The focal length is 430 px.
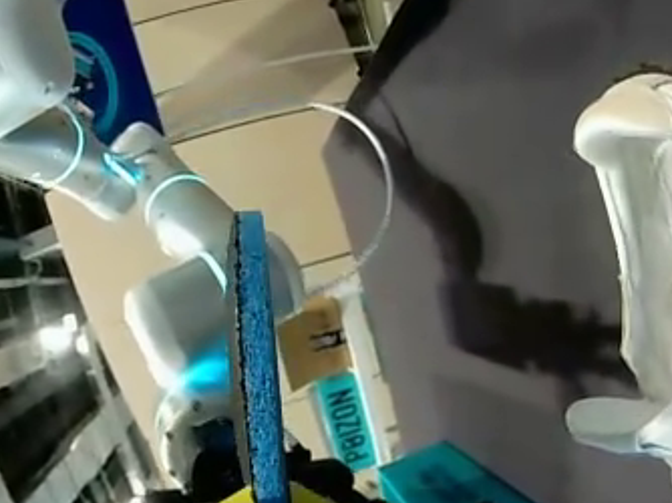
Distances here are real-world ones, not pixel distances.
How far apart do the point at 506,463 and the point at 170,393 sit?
446mm

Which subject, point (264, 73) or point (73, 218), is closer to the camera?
point (73, 218)

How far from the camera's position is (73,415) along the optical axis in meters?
5.88

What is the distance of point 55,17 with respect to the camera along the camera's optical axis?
0.28 meters

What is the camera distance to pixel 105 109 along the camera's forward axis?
1604mm

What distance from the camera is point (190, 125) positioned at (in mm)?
1972

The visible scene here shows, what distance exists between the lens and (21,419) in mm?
4595

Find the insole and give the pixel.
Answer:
[256,375]

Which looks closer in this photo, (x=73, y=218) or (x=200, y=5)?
(x=73, y=218)

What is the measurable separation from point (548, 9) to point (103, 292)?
2.23 m

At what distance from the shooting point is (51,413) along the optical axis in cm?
536.9

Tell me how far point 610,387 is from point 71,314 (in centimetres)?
800.5

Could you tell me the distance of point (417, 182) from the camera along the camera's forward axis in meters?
0.60

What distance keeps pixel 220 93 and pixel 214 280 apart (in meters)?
1.90

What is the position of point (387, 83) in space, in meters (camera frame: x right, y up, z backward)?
(0.079, 0.245, -0.584)

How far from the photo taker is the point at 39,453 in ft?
15.38

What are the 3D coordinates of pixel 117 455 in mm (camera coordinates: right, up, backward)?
(-4064, -3757, -6535)

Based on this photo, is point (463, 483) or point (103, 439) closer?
point (463, 483)
